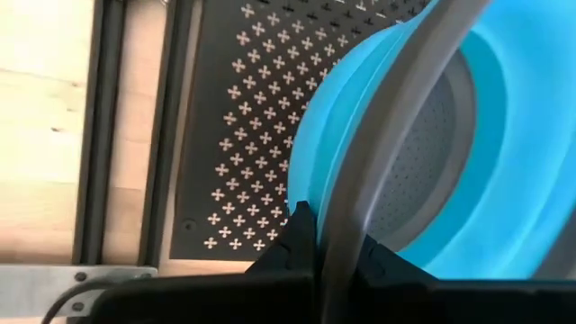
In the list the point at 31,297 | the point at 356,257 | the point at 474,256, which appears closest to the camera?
the point at 356,257

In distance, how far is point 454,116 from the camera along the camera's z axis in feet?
0.55

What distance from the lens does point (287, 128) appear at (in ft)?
0.61

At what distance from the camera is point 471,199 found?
17.7cm

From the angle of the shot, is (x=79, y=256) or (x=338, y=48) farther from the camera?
(x=79, y=256)

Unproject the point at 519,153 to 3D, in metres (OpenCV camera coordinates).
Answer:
(0.132, -0.007, 0.166)

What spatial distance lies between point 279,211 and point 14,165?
0.24 metres

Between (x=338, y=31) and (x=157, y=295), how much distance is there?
18.7 cm

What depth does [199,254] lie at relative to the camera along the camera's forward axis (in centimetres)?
18.3

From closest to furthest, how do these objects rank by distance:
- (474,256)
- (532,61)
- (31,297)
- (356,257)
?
(356,257) → (532,61) → (474,256) → (31,297)

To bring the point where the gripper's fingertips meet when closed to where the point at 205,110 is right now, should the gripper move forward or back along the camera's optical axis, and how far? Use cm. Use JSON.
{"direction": "forward", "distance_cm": 6.2}

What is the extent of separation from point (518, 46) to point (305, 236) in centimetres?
14.5

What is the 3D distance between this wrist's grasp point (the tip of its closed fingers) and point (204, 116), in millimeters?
99

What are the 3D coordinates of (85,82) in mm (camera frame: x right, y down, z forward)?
(-182, -74, 257)

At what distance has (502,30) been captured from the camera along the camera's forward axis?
0.14m

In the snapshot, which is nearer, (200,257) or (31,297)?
(200,257)

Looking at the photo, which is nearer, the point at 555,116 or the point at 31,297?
the point at 555,116

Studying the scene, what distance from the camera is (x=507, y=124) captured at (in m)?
0.17

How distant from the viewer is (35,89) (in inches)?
9.79

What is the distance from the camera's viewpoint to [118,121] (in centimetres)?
26.9

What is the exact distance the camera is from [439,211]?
182mm

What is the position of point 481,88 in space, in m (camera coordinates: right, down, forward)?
(0.108, -0.043, 0.162)

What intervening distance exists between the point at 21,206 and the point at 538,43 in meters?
0.38

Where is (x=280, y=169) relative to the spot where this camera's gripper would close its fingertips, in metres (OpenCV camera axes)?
(-0.017, -0.016, 0.081)

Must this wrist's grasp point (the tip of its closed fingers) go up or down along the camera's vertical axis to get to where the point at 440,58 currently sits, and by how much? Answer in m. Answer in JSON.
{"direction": "up", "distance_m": 0.043}

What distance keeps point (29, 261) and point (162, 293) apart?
0.32m

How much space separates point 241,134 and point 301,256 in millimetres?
124
